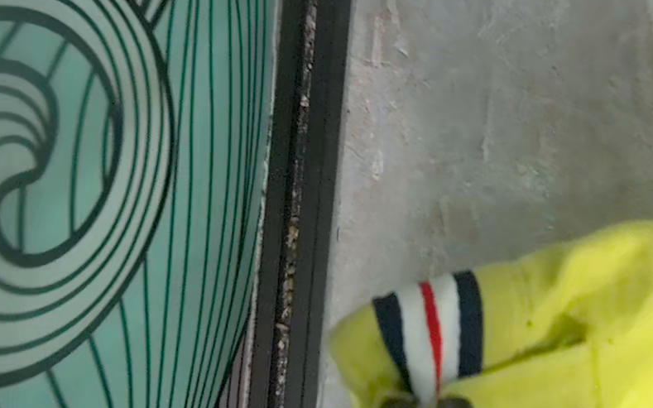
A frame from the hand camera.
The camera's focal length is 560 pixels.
Q: Quick one: depth of pixel (x=365, y=386), in mm?
A: The image puts pixel (x=365, y=386) at a depth of 107mm.
Q: Quick one: depth of pixel (x=46, y=206), in mm?
A: The image puts pixel (x=46, y=206) at a depth of 173mm.
Q: Quick one: depth of pixel (x=574, y=208), in mm?
A: The image puts pixel (x=574, y=208) at a depth of 197mm.
